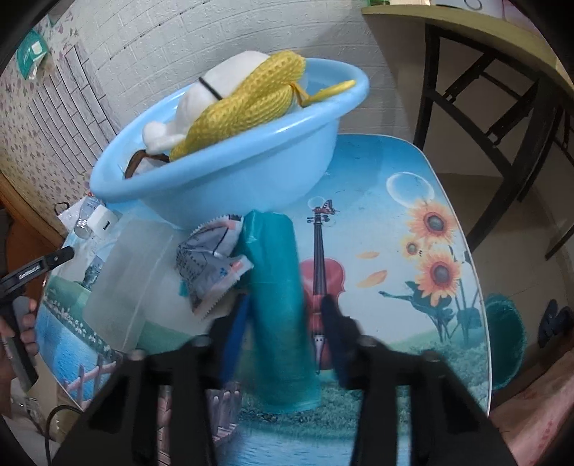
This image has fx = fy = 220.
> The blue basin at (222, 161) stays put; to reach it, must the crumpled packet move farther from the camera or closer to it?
Closer.
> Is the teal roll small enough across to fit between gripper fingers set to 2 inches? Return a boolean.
True
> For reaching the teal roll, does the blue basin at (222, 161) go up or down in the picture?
Down.
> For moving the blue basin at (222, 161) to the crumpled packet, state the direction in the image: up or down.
Down.
